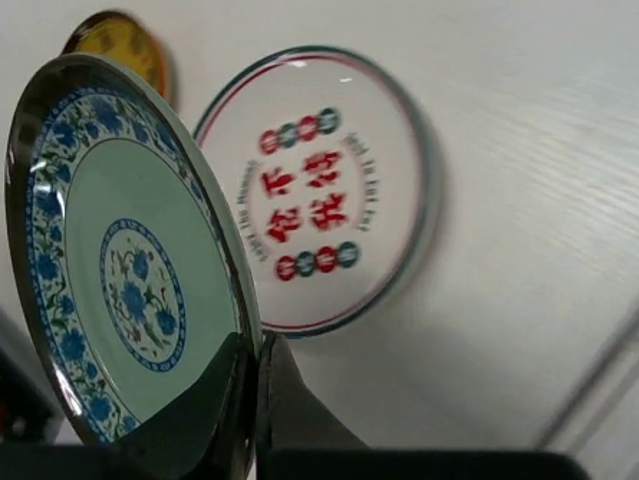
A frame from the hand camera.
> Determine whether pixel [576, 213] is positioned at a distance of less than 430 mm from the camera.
Yep.
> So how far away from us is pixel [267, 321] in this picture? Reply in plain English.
Around 393 mm.
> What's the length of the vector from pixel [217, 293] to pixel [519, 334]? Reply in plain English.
Around 236 mm, point to point.
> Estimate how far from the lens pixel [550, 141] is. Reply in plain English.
Somewhere near 348 mm.
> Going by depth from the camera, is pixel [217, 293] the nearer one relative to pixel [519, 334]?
Yep.
